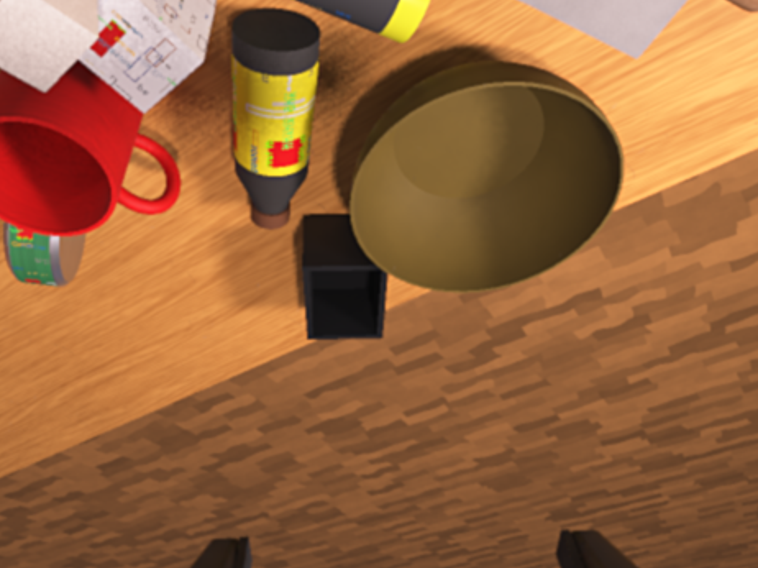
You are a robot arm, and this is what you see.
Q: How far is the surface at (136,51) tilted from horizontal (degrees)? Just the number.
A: 0
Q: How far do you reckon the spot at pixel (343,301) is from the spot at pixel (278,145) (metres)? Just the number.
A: 0.197
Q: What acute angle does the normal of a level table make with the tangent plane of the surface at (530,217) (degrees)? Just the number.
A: 30
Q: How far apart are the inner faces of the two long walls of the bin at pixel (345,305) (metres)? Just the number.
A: 0.055
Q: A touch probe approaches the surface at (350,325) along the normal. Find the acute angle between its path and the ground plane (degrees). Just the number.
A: 0
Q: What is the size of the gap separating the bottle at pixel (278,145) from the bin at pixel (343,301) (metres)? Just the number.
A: 0.022
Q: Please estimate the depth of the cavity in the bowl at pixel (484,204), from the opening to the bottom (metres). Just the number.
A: 0.069
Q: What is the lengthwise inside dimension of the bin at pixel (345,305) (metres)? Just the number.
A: 0.081
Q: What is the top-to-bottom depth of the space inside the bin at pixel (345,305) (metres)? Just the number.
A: 0.054
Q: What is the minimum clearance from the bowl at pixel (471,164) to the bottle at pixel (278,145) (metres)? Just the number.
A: 0.034
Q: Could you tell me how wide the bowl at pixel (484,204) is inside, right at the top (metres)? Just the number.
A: 0.170
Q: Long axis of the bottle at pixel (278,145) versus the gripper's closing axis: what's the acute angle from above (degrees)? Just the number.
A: 82
